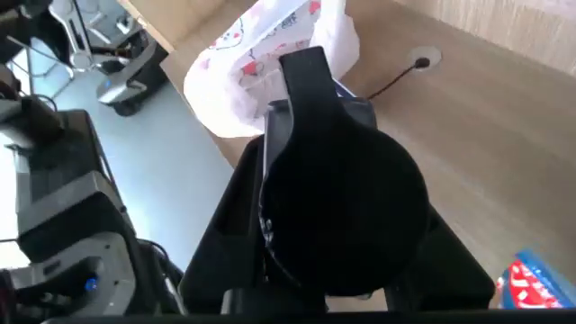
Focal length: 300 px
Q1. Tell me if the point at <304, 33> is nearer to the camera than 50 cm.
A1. No.

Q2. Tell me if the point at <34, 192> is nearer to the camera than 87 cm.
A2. Yes.

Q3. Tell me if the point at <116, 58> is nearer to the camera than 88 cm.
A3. No.

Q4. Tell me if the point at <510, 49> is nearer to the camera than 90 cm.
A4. Yes.

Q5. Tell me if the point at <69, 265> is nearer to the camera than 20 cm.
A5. No.

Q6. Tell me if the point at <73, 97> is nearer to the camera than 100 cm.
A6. No.

